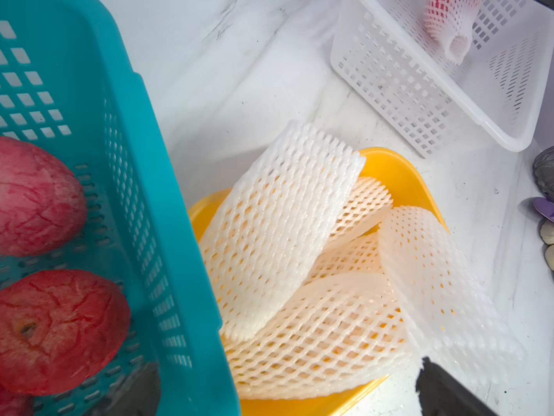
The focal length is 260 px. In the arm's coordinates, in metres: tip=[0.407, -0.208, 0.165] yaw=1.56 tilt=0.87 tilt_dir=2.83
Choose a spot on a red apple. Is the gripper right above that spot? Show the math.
Red apple: at (5, 196)
Spot straight below the gripper: (248, 356)
Error right in the picture: about -0.143 m
Error up in the picture: about 0.081 m
Picture right, in the arm's axes = (cos(yaw), sin(yaw)) = (cos(1.56), sin(1.56)) = (0.011, 1.000)
Picture up, in the arm's axes = (-sin(yaw), cos(yaw)) = (-1.000, 0.011)
Move = error right * picture right + error up * picture up = -0.143 * (0.011, 1.000) + 0.081 * (-1.000, 0.011) = (-0.083, -0.142) m
Target = tip + move = (0.407, -0.208) + (-0.083, -0.142) = (0.324, -0.350) m
Length of the move = sqrt((-0.083)^2 + (-0.142)^2) = 0.164 m
Lined up (within 0.02 m)? 0.164 >= 0.02, so no
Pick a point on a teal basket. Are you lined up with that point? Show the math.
Teal basket: at (31, 76)
Spot straight below the gripper: (248, 356)
Error right in the picture: about -0.151 m
Error up in the picture: about 0.159 m
Picture right, in the arm's axes = (cos(yaw), sin(yaw)) = (cos(1.56), sin(1.56)) = (0.011, 1.000)
Picture up, in the arm's axes = (-sin(yaw), cos(yaw)) = (-1.000, 0.011)
Move = error right * picture right + error up * picture up = -0.151 * (0.011, 1.000) + 0.159 * (-1.000, 0.011) = (-0.161, -0.149) m
Target = tip + move = (0.407, -0.208) + (-0.161, -0.149) = (0.246, -0.357) m
Length of the move = sqrt((-0.161)^2 + (-0.149)^2) = 0.219 m
Lined up (within 0.02 m)? 0.219 >= 0.02, so no
